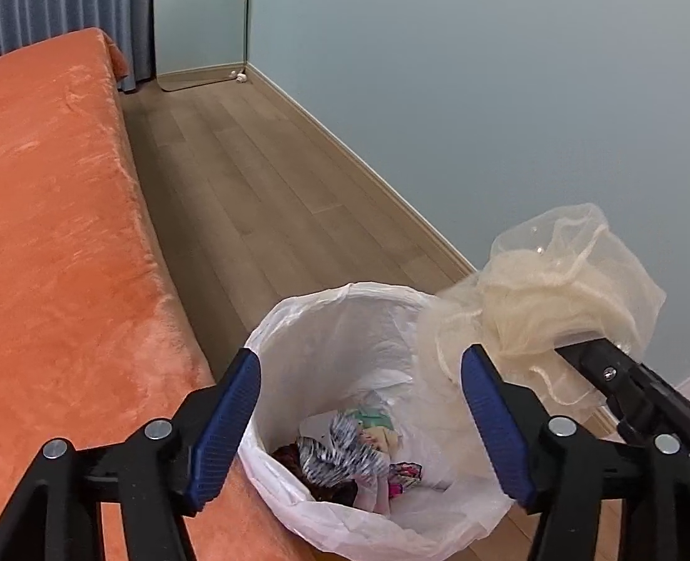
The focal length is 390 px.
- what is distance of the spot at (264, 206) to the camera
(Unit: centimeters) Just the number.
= 118.1
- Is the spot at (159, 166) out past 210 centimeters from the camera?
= no
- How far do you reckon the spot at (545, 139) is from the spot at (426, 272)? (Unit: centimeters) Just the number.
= 52.0
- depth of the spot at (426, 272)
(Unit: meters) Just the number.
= 1.116
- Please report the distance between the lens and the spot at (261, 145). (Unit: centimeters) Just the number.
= 139.7
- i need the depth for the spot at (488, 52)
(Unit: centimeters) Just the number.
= 74.5
